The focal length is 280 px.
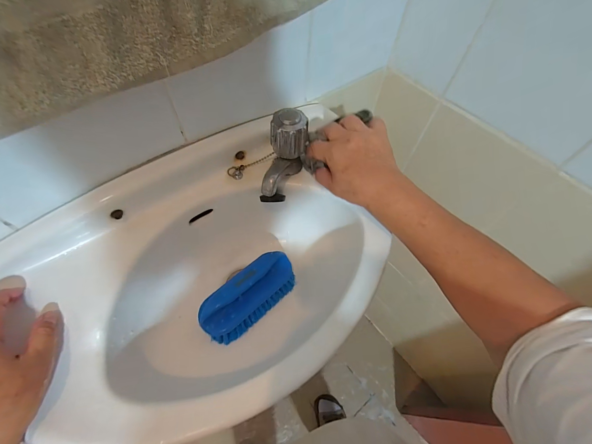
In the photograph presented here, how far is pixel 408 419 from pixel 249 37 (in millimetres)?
1327

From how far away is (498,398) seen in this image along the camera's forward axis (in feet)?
0.830

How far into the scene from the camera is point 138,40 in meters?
0.214

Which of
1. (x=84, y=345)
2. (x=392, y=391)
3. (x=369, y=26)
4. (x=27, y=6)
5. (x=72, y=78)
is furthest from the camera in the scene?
(x=392, y=391)

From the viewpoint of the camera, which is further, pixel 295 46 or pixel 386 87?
pixel 386 87

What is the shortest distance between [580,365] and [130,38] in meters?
0.405

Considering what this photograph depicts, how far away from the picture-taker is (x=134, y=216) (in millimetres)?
340

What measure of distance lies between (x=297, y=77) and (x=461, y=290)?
344 mm

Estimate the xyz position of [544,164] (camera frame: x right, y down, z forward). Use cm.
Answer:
(35.7, -8.2, 40.1)

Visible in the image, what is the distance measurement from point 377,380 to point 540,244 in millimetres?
973

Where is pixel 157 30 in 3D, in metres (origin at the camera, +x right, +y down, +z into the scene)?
(-0.107, -0.148, 0.215)

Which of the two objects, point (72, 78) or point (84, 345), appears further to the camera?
point (84, 345)

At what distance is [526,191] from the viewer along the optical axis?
1.408 feet

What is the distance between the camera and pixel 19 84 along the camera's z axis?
0.188 m

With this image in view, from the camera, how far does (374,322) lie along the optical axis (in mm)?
1257

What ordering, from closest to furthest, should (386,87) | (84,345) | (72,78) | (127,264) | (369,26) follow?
1. (72,78)
2. (84,345)
3. (127,264)
4. (369,26)
5. (386,87)

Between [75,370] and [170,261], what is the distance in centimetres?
14.4

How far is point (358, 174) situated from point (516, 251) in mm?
337

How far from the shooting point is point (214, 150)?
0.380 meters

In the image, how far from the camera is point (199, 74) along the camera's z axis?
1.041 feet

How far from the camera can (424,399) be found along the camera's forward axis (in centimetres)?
108.2

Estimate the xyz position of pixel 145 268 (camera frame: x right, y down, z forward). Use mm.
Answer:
(-185, 57, 342)

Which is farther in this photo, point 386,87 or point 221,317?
point 386,87
